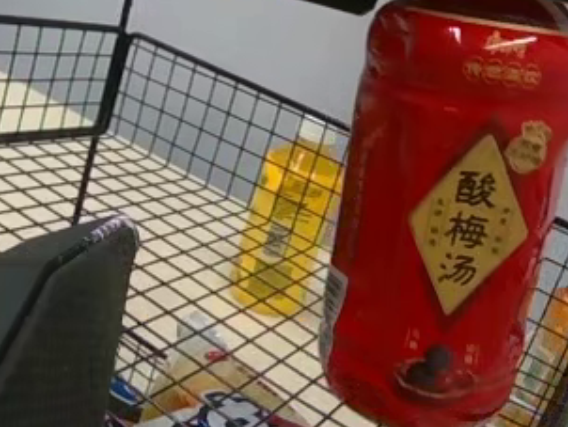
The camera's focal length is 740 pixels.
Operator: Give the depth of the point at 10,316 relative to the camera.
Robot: ~71 mm.
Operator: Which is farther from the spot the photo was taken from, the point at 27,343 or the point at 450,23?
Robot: The point at 450,23.
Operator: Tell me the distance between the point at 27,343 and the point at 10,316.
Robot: ~3 mm.
